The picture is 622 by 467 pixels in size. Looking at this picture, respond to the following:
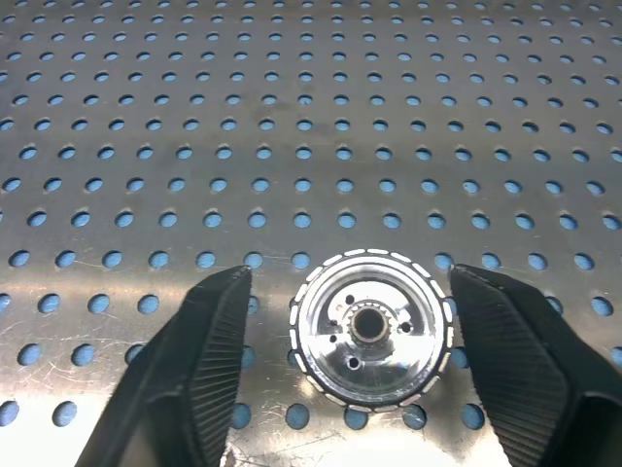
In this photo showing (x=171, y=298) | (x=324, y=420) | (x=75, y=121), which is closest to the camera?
(x=324, y=420)

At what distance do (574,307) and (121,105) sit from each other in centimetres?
21.7

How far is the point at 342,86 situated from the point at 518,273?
0.122 metres

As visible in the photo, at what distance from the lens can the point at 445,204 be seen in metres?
0.160

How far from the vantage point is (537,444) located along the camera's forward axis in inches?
2.53

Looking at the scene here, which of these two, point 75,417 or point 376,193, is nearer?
point 75,417

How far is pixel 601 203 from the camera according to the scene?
161 millimetres

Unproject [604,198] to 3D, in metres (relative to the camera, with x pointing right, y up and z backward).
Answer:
(0.128, 0.015, -0.162)

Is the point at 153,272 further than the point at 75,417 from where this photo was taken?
Yes

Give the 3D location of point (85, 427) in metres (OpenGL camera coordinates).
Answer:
(-0.068, -0.060, -0.117)

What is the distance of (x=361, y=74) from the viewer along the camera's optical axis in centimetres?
20.3

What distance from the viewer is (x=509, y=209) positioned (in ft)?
0.523

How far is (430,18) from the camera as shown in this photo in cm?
23.0

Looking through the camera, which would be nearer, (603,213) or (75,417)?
(75,417)

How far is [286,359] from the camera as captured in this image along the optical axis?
0.124 meters

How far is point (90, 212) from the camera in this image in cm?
15.8

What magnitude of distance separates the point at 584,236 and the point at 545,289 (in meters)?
0.032

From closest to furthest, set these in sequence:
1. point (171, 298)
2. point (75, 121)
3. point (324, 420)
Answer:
point (324, 420)
point (171, 298)
point (75, 121)

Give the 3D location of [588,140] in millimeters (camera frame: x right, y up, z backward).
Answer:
(135, 44, -180)

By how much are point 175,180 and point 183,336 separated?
0.367ft

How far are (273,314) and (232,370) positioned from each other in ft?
0.174

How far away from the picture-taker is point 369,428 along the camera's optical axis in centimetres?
11.4

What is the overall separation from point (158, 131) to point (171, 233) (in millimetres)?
58
